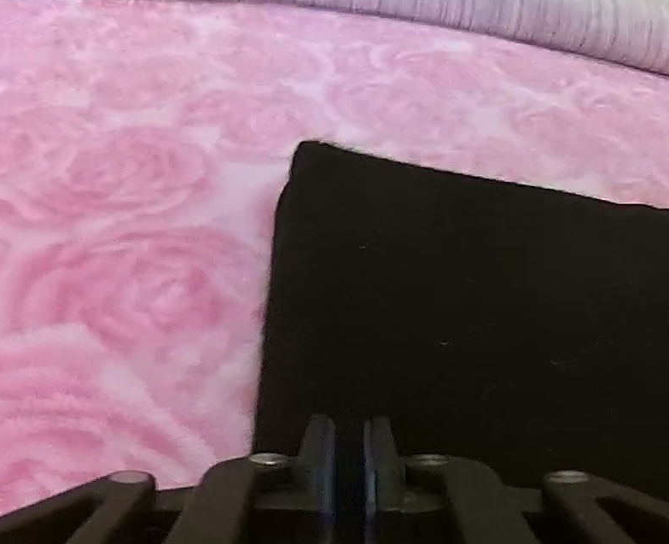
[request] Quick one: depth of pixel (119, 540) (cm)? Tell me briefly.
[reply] About 7.8 centimetres from the camera.
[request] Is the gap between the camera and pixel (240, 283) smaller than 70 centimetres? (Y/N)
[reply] Y
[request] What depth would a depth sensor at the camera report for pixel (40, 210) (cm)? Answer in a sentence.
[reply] I'd estimate 30.2 centimetres.
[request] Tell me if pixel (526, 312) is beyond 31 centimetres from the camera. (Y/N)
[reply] N
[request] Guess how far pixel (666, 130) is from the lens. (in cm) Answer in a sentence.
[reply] Pixel (666, 130) sits about 59.8 centimetres away.
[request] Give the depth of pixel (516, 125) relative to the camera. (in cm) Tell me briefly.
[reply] Around 52.2 centimetres.
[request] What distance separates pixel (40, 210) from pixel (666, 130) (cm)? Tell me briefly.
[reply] Estimated: 59.4 centimetres.
